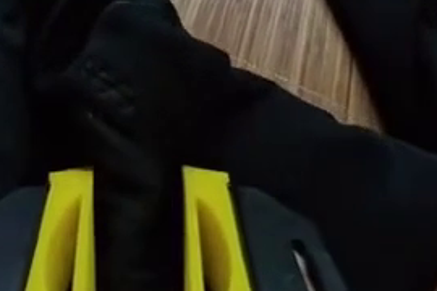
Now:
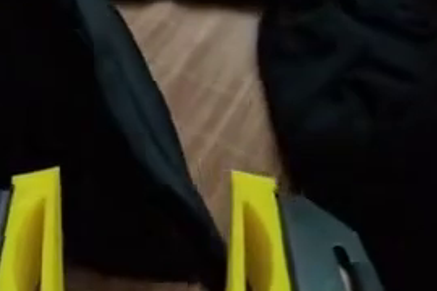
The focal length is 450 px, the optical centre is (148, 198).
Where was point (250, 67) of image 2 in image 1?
out of view
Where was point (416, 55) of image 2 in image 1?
out of view
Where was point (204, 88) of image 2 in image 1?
[255, 0]
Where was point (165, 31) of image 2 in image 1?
out of view
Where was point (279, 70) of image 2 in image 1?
out of view
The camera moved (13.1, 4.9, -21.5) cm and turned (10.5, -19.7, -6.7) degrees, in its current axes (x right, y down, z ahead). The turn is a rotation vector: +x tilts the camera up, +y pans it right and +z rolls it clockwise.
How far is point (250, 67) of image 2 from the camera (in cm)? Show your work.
Same point in image 1: out of view, so can't triangulate
Depth by eye ≈ 50.5 cm
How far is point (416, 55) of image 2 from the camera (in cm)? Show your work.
Same point in image 1: out of view, so can't triangulate
Depth by eye ≈ 44.1 cm
